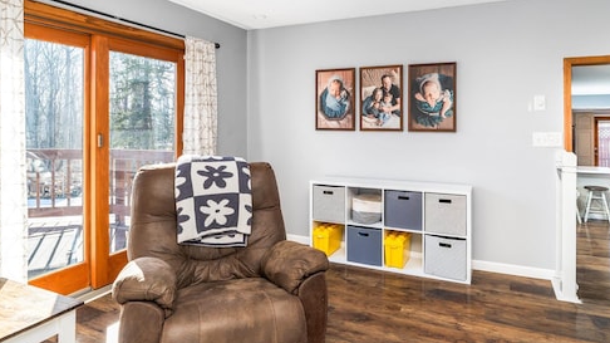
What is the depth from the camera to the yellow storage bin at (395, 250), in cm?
342.2
